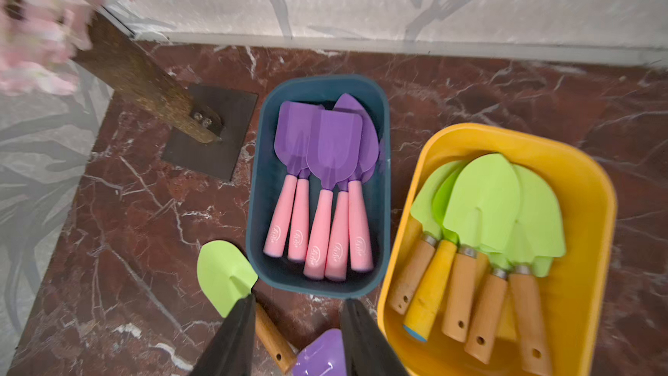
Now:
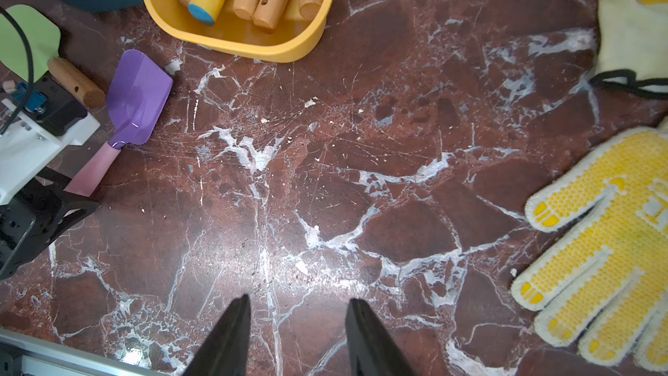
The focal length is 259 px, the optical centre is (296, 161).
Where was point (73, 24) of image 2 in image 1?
hidden
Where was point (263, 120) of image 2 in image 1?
out of view
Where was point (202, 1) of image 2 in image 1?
[421, 329]
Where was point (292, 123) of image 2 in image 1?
out of view
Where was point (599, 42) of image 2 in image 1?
out of view
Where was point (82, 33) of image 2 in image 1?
hidden
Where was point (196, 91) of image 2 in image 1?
hidden
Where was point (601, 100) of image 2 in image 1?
out of view
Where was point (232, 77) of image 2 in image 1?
hidden
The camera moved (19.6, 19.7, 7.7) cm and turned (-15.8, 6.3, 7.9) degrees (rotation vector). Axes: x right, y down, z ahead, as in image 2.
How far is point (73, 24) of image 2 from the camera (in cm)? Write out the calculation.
In image 1: hidden, so can't triangulate
Estimated depth ≈ 30.8 cm
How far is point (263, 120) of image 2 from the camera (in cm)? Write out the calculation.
In image 1: out of view, so can't triangulate
Estimated depth ≈ 27.4 cm
